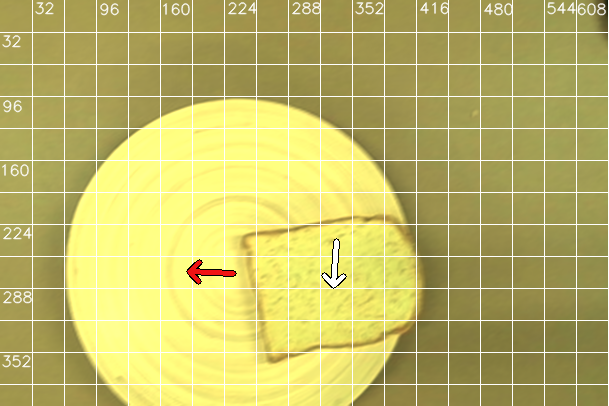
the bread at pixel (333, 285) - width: 14.5 cm.
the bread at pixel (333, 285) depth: 58.4 cm.
